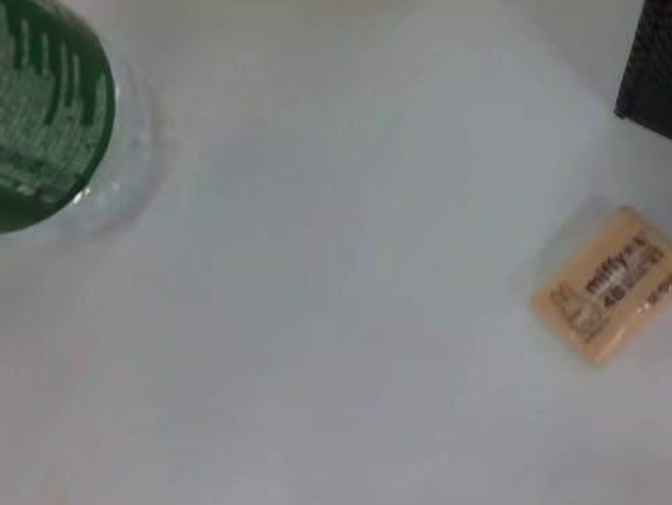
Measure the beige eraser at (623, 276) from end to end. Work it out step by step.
Real span ≈ 3.2 cm
Edge pixels: (563, 338), (661, 237)
Apparent span = √((661 - 563)² + (338 - 237)²) = 141 px
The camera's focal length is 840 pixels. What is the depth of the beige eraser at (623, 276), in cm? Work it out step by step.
Depth = focal length × real span / apparent span = 840 × 3.2 / 141 = 19.1 cm
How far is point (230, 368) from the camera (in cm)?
21.8
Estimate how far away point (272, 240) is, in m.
0.220
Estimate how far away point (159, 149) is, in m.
0.229
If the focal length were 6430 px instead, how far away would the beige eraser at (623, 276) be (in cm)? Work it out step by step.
Depth = focal length × real span / apparent span = 6430 × 3.2 / 141 = 145.9 cm
